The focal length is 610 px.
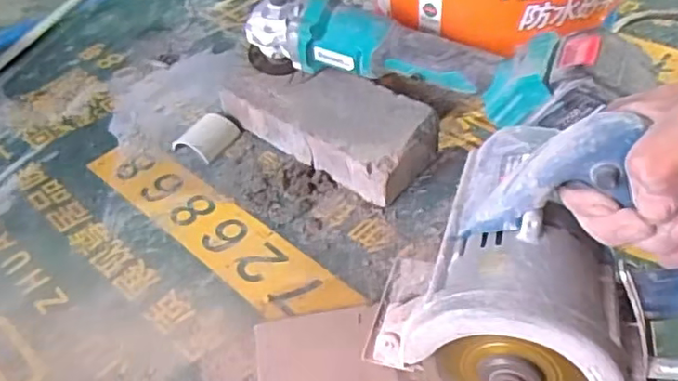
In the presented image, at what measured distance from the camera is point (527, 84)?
1.664 ft

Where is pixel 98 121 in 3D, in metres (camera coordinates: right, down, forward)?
(-0.268, -0.077, 0.679)

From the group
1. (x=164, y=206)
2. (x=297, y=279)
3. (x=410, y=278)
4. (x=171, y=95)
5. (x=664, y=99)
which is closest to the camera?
(x=664, y=99)

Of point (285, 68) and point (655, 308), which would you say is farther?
point (285, 68)

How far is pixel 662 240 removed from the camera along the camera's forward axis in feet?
1.013

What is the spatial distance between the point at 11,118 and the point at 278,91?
1.038ft

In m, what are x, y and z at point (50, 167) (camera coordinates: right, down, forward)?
(-0.295, -0.023, 0.620)

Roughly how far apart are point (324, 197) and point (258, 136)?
112mm

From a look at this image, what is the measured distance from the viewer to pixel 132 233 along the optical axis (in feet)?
1.831

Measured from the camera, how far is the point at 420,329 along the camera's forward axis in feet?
1.090

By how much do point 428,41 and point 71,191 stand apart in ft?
1.229

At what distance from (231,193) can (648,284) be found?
14.62 inches

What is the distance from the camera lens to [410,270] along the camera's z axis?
0.442m

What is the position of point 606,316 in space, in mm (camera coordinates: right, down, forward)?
(142, 67, 322)

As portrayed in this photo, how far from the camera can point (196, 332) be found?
484 mm

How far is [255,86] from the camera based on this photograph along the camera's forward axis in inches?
24.67

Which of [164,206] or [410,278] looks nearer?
[410,278]

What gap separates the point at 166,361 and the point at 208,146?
230 mm

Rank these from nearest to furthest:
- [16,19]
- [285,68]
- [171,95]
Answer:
1. [285,68]
2. [171,95]
3. [16,19]

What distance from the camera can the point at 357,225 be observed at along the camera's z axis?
552mm

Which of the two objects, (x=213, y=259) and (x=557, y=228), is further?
(x=213, y=259)

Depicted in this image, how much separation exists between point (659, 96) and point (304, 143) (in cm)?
33.6

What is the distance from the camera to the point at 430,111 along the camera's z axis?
0.584 m
